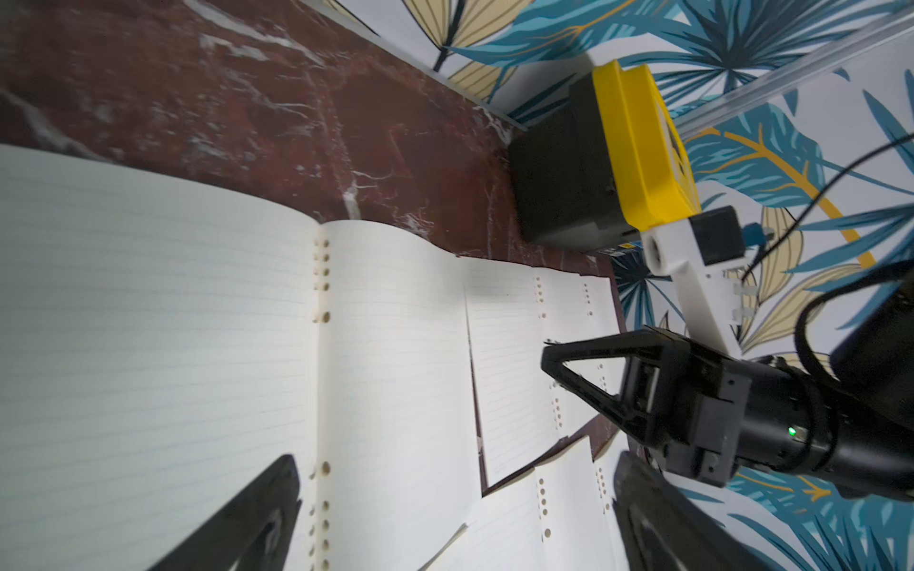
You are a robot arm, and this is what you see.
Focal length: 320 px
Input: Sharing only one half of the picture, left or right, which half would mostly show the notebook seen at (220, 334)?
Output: left
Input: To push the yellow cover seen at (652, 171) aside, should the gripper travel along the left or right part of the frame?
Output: right
